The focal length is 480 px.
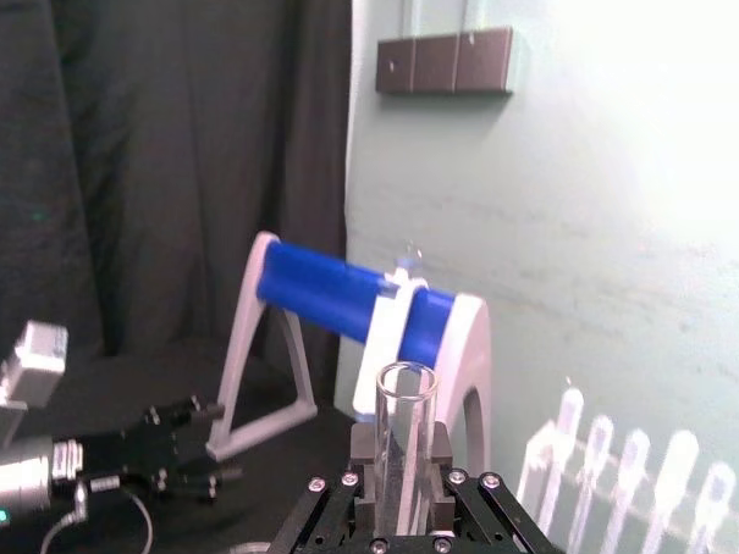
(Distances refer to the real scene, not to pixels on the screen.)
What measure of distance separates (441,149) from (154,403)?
0.631 m

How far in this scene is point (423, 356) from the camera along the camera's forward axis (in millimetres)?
422

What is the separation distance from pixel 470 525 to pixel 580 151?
68.5 centimetres

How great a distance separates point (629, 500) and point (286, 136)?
31.78 inches

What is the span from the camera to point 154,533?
483mm

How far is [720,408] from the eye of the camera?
641 millimetres

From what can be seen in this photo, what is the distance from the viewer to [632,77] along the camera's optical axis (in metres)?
0.636

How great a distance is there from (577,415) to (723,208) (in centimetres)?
42.2

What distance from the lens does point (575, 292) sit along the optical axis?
74.4 centimetres

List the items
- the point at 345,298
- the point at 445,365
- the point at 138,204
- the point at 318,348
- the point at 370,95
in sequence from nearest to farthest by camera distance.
the point at 445,365 < the point at 345,298 < the point at 138,204 < the point at 370,95 < the point at 318,348

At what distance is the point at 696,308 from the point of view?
2.081 feet

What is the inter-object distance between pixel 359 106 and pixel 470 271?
1.326 feet

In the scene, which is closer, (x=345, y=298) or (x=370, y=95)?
(x=345, y=298)

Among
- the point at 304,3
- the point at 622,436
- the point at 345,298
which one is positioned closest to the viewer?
the point at 345,298

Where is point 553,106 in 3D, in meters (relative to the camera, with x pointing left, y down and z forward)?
(-0.272, -0.252, 0.712)

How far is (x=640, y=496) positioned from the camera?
32.0 centimetres

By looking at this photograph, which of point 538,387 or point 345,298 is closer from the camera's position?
point 345,298

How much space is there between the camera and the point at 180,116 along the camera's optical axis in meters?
0.792

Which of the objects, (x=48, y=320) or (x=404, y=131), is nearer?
(x=48, y=320)

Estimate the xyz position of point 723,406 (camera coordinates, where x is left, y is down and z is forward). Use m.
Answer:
(-0.469, 0.172, 0.637)

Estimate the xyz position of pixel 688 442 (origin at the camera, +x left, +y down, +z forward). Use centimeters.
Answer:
(-19.6, 10.2, 29.5)

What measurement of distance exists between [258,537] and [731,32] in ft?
2.540

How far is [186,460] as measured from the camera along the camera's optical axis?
59.7cm
